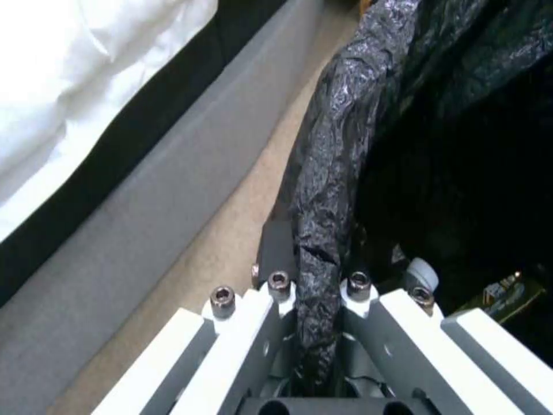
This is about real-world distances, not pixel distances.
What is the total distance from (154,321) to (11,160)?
0.322 meters

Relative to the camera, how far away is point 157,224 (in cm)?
49.4

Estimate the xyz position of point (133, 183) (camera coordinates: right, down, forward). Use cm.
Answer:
(-22.2, -3.0, 43.1)

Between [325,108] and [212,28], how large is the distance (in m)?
0.469

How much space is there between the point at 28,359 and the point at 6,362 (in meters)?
0.026

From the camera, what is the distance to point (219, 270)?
0.547 m

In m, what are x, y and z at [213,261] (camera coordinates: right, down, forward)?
(-0.129, 0.077, 0.559)

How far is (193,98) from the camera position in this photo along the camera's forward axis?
51.1 centimetres

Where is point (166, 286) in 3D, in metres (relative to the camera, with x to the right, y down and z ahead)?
(-0.215, 0.110, 0.539)

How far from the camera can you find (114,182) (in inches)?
15.82

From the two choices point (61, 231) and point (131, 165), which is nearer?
point (61, 231)

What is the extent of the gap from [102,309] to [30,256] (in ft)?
0.497

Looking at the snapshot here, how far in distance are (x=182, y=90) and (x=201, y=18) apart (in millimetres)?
92

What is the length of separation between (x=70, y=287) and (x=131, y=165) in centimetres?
15.4

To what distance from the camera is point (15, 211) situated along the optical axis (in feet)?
0.835

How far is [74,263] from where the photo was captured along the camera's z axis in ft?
1.281

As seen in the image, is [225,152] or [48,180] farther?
[225,152]

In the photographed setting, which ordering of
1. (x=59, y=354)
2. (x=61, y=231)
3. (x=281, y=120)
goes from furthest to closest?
(x=281, y=120), (x=59, y=354), (x=61, y=231)

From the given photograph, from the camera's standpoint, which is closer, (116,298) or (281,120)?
(116,298)

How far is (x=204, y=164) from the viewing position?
55.1cm

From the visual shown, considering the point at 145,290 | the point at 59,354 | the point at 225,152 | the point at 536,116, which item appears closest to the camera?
the point at 536,116

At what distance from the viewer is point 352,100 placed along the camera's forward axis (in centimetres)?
11.6

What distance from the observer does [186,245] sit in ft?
1.880
